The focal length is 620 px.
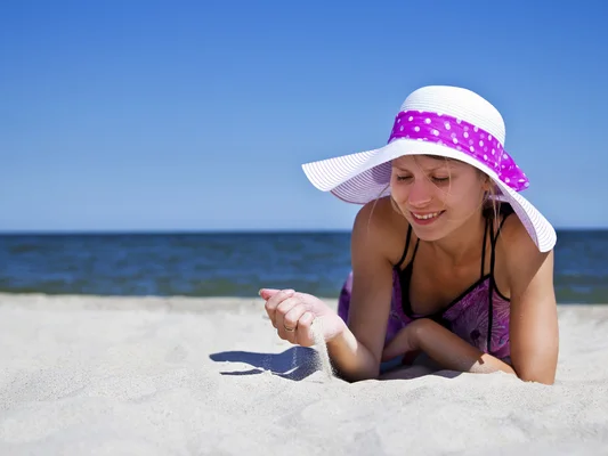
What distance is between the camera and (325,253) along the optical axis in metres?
22.6

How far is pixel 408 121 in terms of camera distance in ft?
8.11

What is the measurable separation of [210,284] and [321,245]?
18702 millimetres

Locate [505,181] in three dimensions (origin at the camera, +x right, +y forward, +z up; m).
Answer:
(0.83, 2.55, 0.19)

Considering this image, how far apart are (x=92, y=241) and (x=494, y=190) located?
137ft

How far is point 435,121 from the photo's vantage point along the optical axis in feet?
7.86

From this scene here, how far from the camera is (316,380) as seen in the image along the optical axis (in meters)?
2.55

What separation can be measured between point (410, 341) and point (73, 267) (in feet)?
45.6

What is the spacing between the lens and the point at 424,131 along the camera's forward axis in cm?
238

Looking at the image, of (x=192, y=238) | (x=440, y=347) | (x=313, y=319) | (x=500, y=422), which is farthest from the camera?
(x=192, y=238)

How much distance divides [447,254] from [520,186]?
0.49 meters

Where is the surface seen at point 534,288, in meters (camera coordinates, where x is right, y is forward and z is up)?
(0.95, 2.58, -0.25)

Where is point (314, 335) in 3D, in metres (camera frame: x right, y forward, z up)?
(0.04, 2.38, -0.41)

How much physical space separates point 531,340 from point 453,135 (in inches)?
36.8

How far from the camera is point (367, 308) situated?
113 inches

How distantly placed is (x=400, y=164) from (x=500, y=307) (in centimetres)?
98

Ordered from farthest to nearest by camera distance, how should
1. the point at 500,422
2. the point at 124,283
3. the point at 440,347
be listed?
1. the point at 124,283
2. the point at 440,347
3. the point at 500,422

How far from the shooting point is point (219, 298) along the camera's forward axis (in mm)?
8198

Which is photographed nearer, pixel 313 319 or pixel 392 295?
pixel 313 319

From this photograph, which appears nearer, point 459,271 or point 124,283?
point 459,271

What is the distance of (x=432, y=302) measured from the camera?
10.2ft

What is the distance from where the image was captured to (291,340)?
2330 millimetres

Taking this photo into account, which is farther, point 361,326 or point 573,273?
point 573,273
